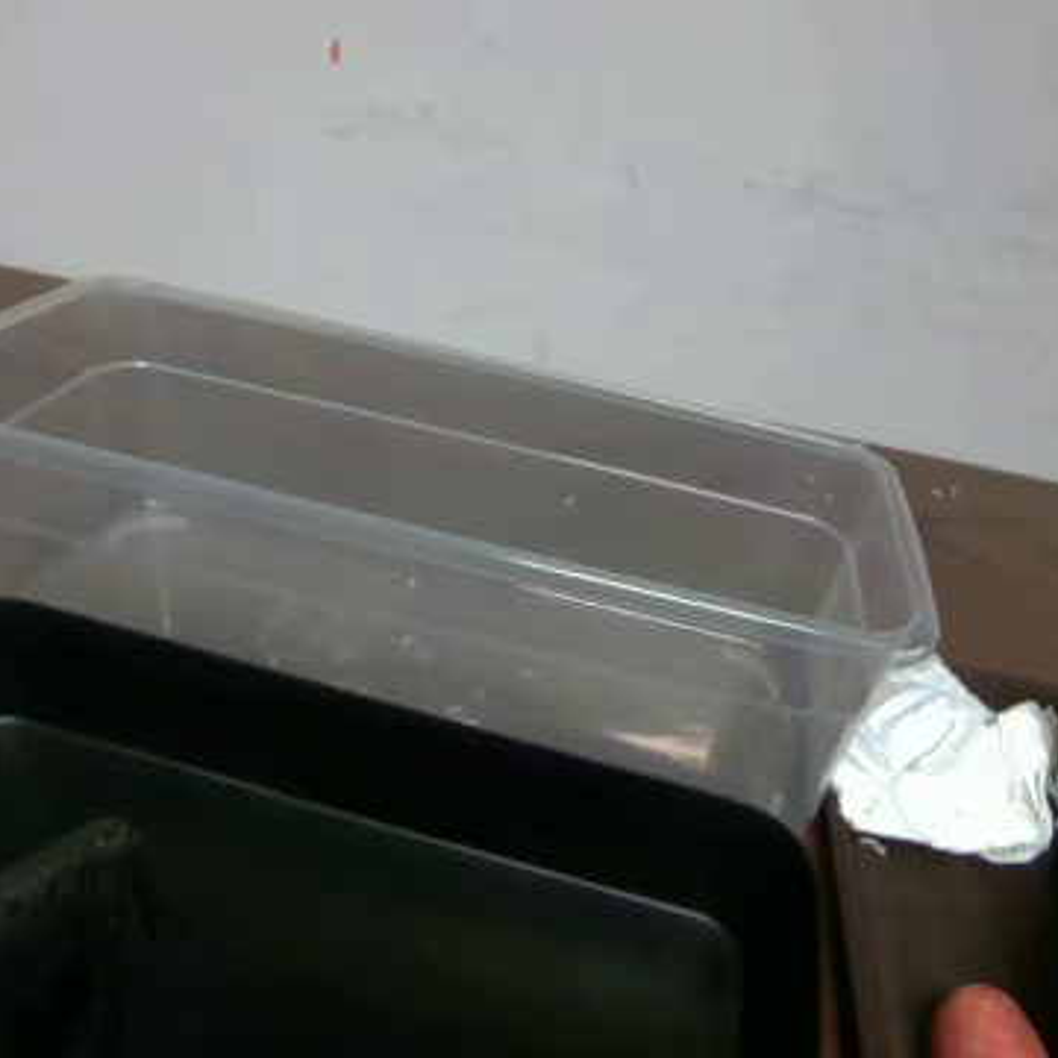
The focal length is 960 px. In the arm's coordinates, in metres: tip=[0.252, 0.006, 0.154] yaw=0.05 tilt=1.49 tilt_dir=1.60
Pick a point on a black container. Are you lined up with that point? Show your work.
Black container: at (436, 891)
Where the gripper would land if lowered vertically: below the picture
Gap right in the picture: about -0.016 m
Gap up in the picture: about 0.120 m
Picture right, in the arm's axes = (cos(yaw), sin(yaw)) = (cos(0.05), sin(0.05)) = (0.999, 0.050)
Picture up, in the arm's axes = (-sin(yaw), cos(yaw)) = (-0.050, 0.999)
Move = gap right * picture right + gap up * picture up = -0.016 * (0.999, 0.050) + 0.120 * (-0.050, 0.999) = (-0.022, 0.119) m
Target = tip + move = (0.252, 0.006) + (-0.022, 0.119) = (0.230, 0.125) m
Distance to move = sqrt((-0.022)^2 + 0.119^2) = 0.121 m
Lined up (within 0.02 m)? 0.121 >= 0.02, so no
